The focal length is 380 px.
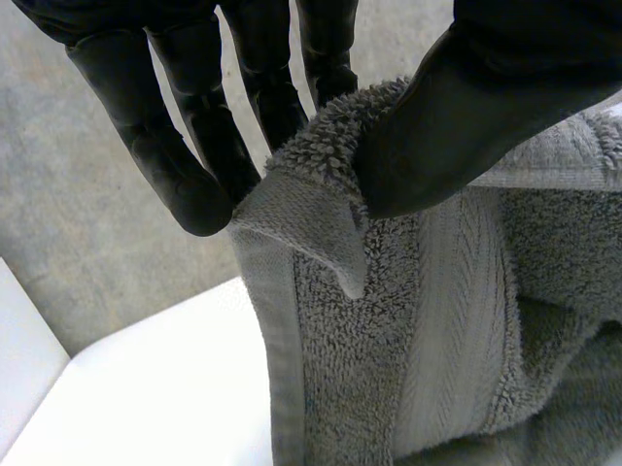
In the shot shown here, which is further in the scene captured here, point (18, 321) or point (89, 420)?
point (18, 321)

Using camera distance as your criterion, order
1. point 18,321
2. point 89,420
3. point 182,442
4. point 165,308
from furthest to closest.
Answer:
1. point 165,308
2. point 18,321
3. point 89,420
4. point 182,442

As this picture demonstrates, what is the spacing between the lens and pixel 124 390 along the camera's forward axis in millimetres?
456

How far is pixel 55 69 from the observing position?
0.55 meters

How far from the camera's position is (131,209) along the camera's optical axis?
616 millimetres

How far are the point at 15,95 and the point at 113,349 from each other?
1.308ft

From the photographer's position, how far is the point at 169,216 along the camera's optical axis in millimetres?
632

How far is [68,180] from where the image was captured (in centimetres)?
58.5

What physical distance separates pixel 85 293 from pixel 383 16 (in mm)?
687

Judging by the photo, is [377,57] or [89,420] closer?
[89,420]

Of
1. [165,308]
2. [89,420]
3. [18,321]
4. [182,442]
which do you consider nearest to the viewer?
[182,442]

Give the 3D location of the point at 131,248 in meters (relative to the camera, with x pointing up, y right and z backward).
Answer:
(-0.020, -0.298, -0.629)

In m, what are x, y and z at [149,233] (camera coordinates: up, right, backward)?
(0.005, -0.270, -0.631)

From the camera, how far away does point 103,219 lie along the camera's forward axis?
61.0 centimetres

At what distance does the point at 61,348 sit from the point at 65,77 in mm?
424

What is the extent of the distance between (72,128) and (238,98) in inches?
10.03

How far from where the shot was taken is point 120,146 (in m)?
0.59

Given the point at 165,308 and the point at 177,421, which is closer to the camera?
the point at 177,421

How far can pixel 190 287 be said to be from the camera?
0.67m

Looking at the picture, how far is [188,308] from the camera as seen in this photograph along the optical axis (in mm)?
629

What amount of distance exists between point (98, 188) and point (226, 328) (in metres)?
0.31

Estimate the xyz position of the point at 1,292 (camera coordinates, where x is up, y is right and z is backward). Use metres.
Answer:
(-0.081, -0.443, -0.540)

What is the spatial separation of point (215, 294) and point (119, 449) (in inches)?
11.88
